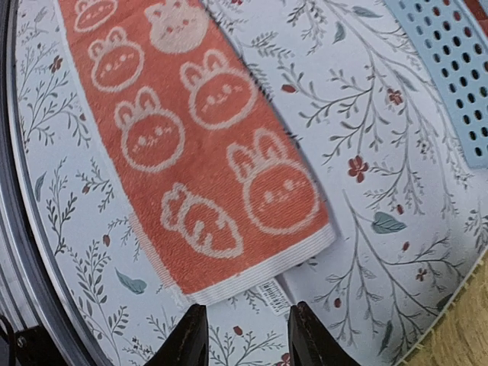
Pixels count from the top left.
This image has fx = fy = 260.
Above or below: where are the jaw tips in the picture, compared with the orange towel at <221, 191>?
below

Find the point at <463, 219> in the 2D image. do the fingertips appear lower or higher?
lower

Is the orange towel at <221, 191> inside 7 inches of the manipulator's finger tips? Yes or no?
yes

